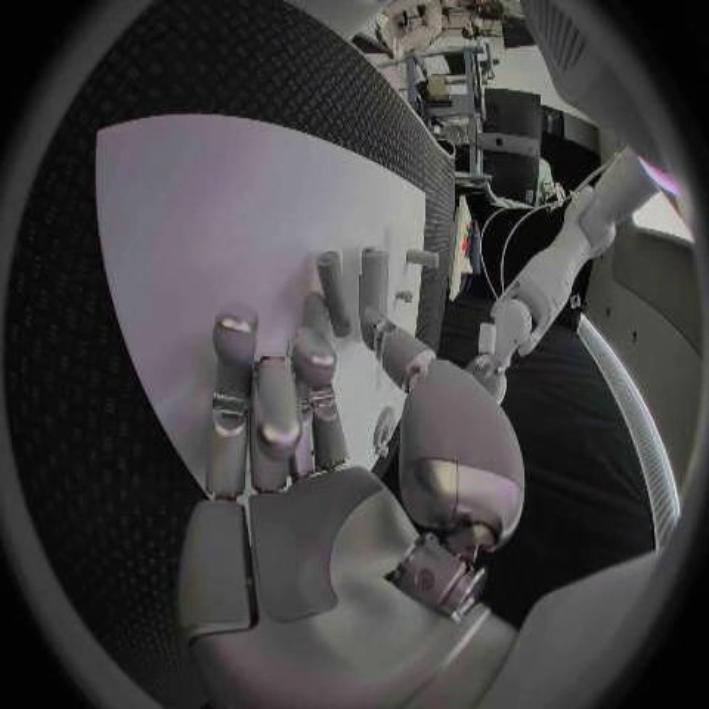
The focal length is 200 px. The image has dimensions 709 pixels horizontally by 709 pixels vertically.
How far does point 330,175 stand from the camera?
122 mm

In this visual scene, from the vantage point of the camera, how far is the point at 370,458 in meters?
0.33

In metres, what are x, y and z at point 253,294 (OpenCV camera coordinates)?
(-0.054, -0.026, 0.101)

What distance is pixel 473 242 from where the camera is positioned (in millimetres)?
1290

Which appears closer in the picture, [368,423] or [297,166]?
[297,166]

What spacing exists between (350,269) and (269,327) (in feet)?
0.28

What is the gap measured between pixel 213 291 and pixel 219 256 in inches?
0.57

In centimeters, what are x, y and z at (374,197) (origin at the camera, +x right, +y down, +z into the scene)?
(2.4, -12.2, 16.9)

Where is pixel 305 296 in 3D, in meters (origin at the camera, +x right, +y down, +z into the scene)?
(-0.031, -0.032, 0.133)

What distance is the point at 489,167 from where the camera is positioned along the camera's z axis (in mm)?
731

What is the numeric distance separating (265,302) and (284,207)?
0.155 ft

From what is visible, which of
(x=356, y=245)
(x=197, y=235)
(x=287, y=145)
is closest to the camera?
(x=197, y=235)

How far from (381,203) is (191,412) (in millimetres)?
214

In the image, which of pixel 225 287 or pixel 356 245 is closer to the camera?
pixel 225 287

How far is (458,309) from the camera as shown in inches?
71.88

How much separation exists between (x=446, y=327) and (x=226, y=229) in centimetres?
197.1

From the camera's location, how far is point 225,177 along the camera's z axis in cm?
7.0

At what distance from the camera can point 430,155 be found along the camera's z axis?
27.8 cm

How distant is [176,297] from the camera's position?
0.07m

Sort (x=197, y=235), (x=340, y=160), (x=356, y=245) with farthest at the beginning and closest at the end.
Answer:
(x=356, y=245) → (x=340, y=160) → (x=197, y=235)

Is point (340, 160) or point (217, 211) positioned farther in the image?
point (340, 160)

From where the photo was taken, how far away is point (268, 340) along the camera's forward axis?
11.6 cm

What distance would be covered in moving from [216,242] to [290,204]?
49 mm
